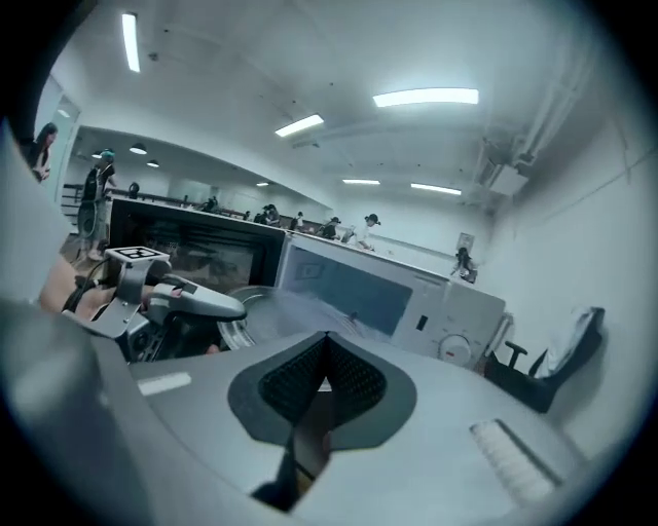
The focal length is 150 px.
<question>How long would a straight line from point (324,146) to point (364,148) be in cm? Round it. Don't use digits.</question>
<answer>One hundred sixteen centimetres</answer>
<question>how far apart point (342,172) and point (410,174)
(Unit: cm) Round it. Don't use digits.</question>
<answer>Two hundred thirty-two centimetres</answer>
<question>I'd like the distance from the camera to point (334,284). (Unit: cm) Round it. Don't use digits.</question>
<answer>Fifty-nine centimetres</answer>
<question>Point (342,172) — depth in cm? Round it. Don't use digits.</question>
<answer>Five hundred ten centimetres</answer>
